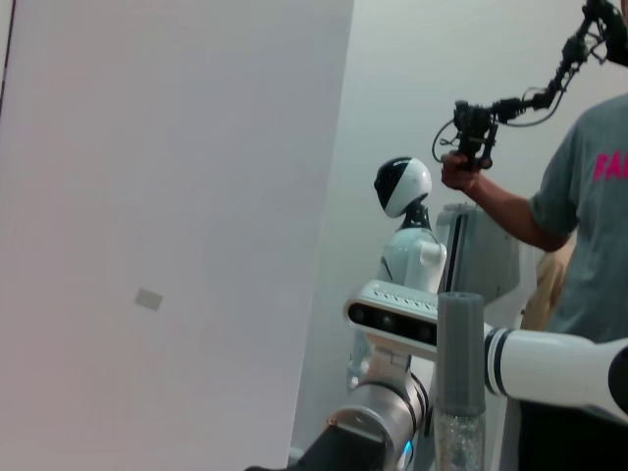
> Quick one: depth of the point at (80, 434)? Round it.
Around 74 centimeters.
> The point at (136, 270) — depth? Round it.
Around 74 centimeters.
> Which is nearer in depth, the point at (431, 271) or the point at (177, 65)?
The point at (177, 65).
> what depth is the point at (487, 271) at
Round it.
Around 202 centimeters.
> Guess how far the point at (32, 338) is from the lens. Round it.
Around 73 centimeters.
